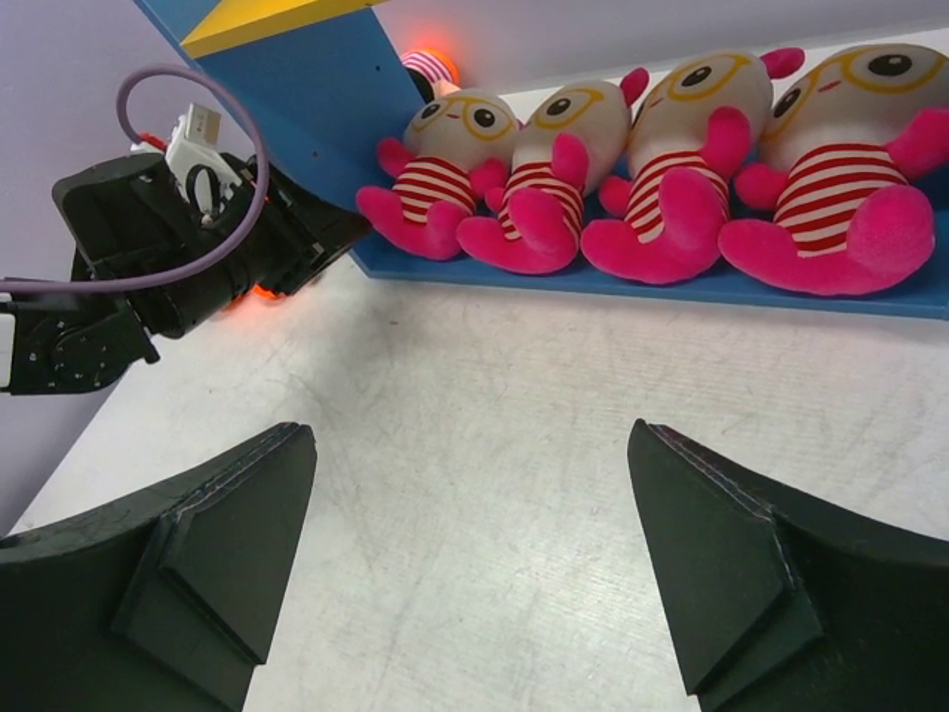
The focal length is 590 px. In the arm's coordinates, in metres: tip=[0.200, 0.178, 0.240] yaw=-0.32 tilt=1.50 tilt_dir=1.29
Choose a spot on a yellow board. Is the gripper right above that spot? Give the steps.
Yellow board: at (235, 22)
Going straight down, the gripper lands at: (656, 616)
Gap right in the image ≈ -0.172 m
Gap up in the image ≈ 0.344 m
Image right, in the arm's axes = (cos(yaw), sin(yaw)) = (cos(-0.32), sin(-0.32)) = (0.949, -0.315)
Image up, in the arm's axes = (-sin(yaw), cos(yaw)) = (0.315, 0.949)
Move = gap right * image right + gap up * image up = -0.172 * (0.949, -0.315) + 0.344 * (0.315, 0.949) = (-0.055, 0.381) m
Target = tip + move = (0.200, 0.178) + (-0.055, 0.381) = (0.145, 0.559) m
Distance to move = sqrt((-0.055)^2 + 0.381^2) = 0.385 m
Lined up (within 0.02 m)? 0.385 >= 0.02, so no
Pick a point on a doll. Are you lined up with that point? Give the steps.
Doll: at (571, 141)
Going straight down, the gripper lands at: (656, 616)
Gap right in the image ≈ 0.012 m (measured in the arm's xy plane; from this camera angle, the point appears left of the landing spot)
Gap up in the image ≈ 0.318 m
Image right, in the arm's axes = (cos(yaw), sin(yaw)) = (cos(-0.32), sin(-0.32)) = (0.949, -0.315)
Image up, in the arm's axes = (-sin(yaw), cos(yaw)) = (0.315, 0.949)
Move = gap right * image right + gap up * image up = 0.012 * (0.949, -0.315) + 0.318 * (0.315, 0.949) = (0.112, 0.298) m
Target = tip + move = (0.200, 0.178) + (0.112, 0.298) = (0.312, 0.476) m
Distance to move = sqrt(0.112^2 + 0.298^2) = 0.318 m
Lined up (within 0.02 m)? 0.318 >= 0.02, so no
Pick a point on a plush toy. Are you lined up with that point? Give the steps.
Plush toy: at (857, 129)
Going straight down, the gripper lands at: (656, 616)
Gap right in the image ≈ 0.184 m
Gap up in the image ≈ 0.250 m
Image right, in the arm's axes = (cos(yaw), sin(yaw)) = (cos(-0.32), sin(-0.32)) = (0.949, -0.315)
Image up, in the arm's axes = (-sin(yaw), cos(yaw)) = (0.315, 0.949)
Move = gap right * image right + gap up * image up = 0.184 * (0.949, -0.315) + 0.250 * (0.315, 0.949) = (0.253, 0.179) m
Target = tip + move = (0.200, 0.178) + (0.253, 0.179) = (0.453, 0.357) m
Distance to move = sqrt(0.253^2 + 0.179^2) = 0.310 m
Lined up (within 0.02 m)? 0.310 >= 0.02, so no
